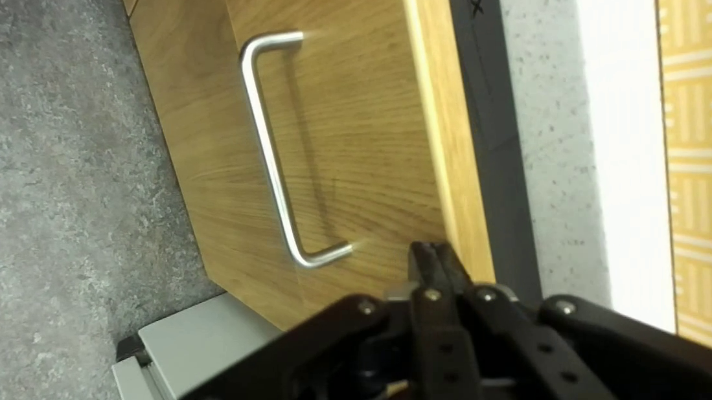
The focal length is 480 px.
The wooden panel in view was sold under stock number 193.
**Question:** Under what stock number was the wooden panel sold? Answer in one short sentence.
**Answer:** The wooden panel was sold under stock number 193.

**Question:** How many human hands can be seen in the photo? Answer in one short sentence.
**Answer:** There are no human hands in the photo.

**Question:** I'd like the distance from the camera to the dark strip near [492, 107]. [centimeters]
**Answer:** 17.8 centimetres.

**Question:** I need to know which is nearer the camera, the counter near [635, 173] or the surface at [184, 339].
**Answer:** The counter near [635, 173].

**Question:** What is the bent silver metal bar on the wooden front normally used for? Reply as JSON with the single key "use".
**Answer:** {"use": "pulling the front open"}

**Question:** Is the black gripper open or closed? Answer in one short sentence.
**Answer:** The gripper is closed.

